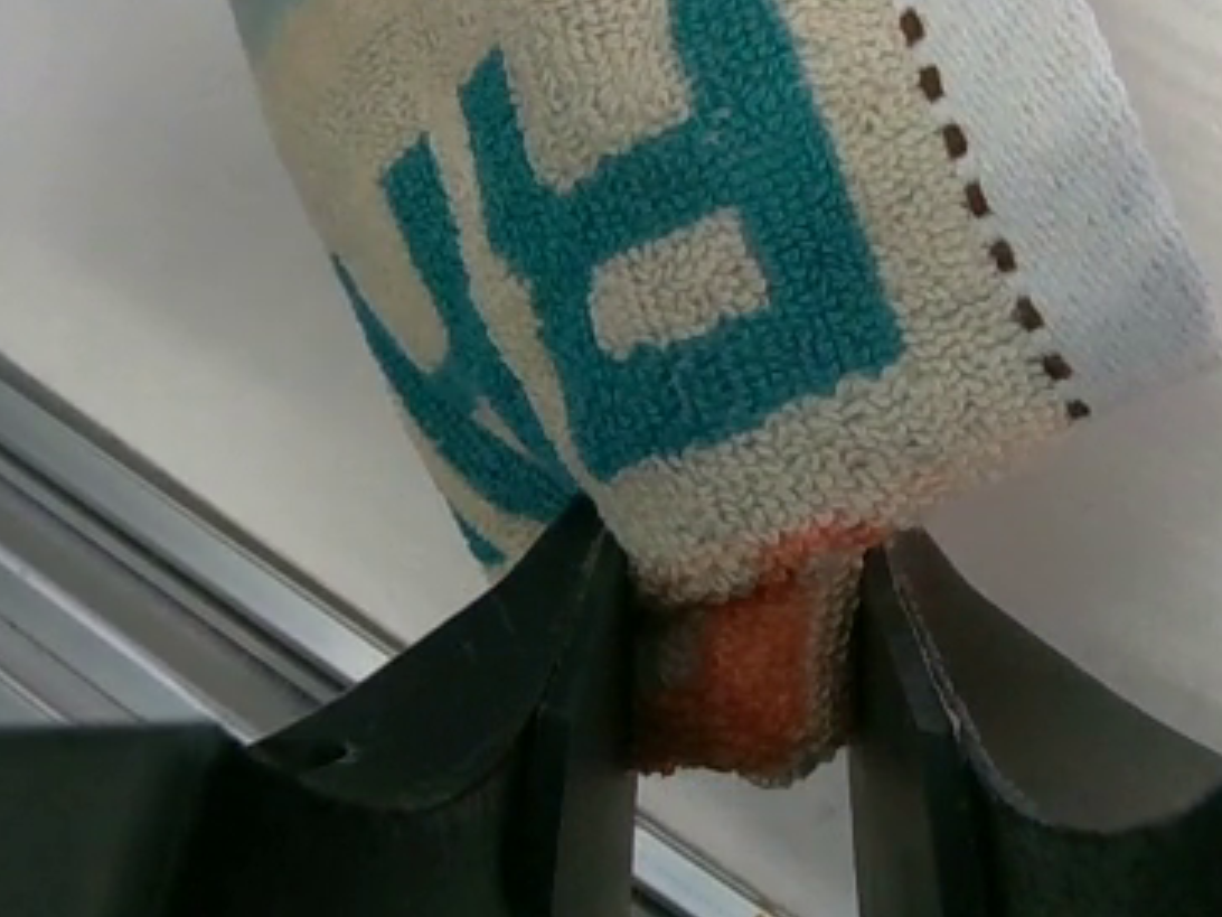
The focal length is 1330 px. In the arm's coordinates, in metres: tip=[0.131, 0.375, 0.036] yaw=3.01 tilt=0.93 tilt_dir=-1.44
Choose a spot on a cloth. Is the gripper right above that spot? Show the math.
Cloth: at (689, 89)
Where the gripper would land: (815, 490)
Error right in the image ≈ 0.009 m (as if seen from straight overhead; perspective puts the point's pixel left of the landing spot)
Error up in the image ≈ 0.040 m
Image right, in the arm's axes = (cos(yaw), sin(yaw)) = (cos(3.01), sin(3.01)) = (-0.991, 0.131)
Image up, in the arm's axes = (-sin(yaw), cos(yaw)) = (-0.131, -0.991)
Move = error right * image right + error up * image up = 0.009 * (-0.991, 0.131) + 0.040 * (-0.131, -0.991) = (-0.014, -0.038) m
Goal = tip + move = (0.131, 0.375) + (-0.014, -0.038) = (0.117, 0.337) m
Distance to move = sqrt((-0.014)^2 + (-0.038)^2) = 0.040 m
Lined up (within 0.02 m)? 0.040 >= 0.02, so no
